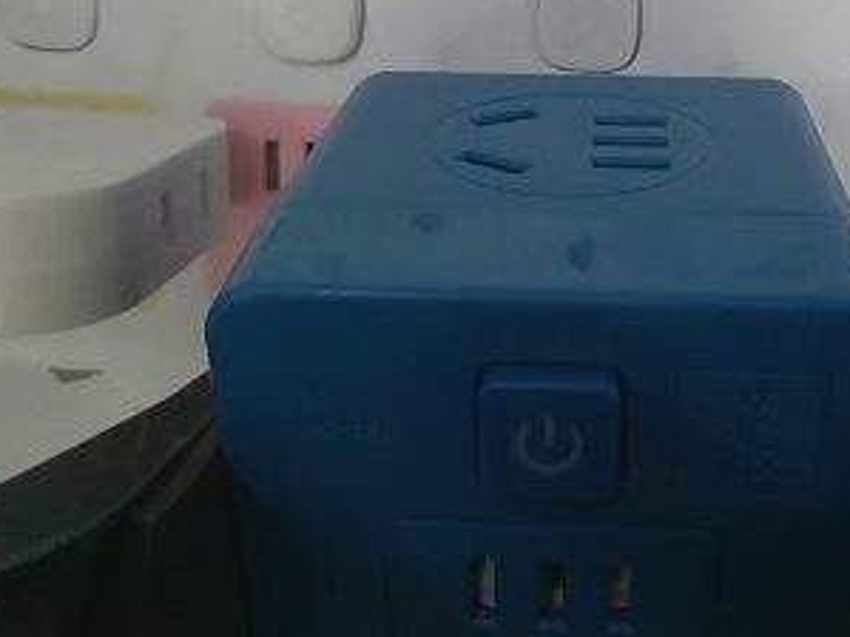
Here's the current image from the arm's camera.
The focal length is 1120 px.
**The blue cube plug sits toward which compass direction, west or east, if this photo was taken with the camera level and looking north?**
east

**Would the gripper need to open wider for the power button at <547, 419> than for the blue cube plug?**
no

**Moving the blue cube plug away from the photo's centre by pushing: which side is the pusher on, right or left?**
left

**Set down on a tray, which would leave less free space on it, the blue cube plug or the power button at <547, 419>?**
the blue cube plug

